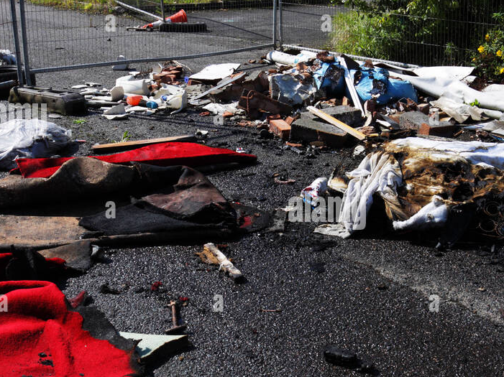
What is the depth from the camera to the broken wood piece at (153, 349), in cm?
362.5
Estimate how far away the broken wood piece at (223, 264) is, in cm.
460.5
